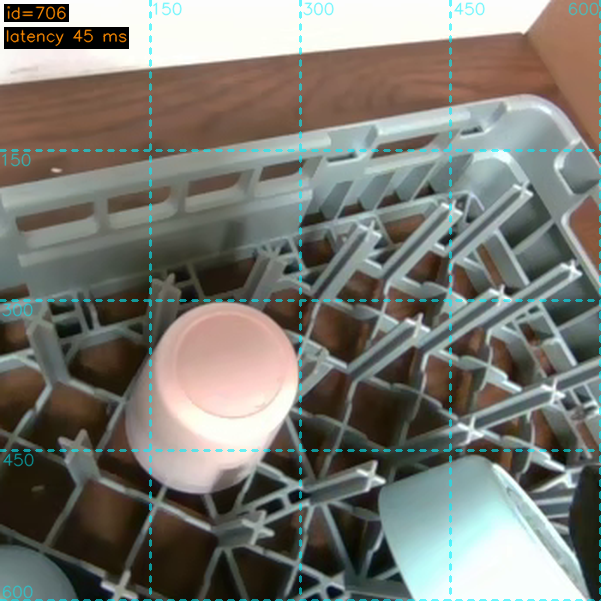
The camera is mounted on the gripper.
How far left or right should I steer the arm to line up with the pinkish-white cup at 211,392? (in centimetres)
2.8 cm left.
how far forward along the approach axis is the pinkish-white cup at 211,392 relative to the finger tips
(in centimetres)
Approximately 10.9 cm.
